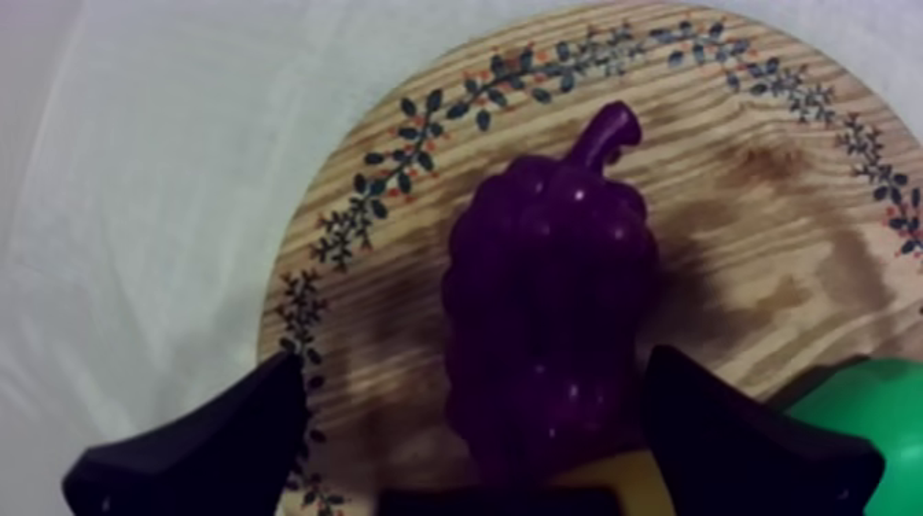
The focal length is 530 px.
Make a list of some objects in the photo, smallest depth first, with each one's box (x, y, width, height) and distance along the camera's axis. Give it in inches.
1. green plastic object: [788, 358, 135, 158], 5.0 in
2. purple toy grape bunch: [442, 102, 216, 381], 5.9 in
3. round wooden board: [260, 4, 663, 512], 7.0 in

